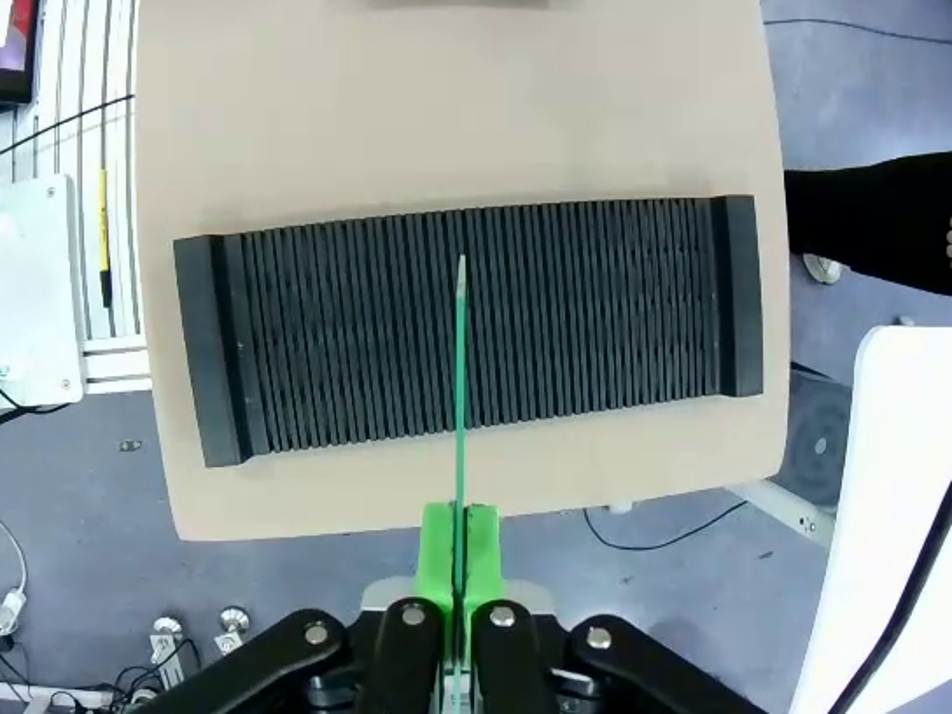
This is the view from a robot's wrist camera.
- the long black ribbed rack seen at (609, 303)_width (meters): 0.174
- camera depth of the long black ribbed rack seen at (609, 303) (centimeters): 51.1
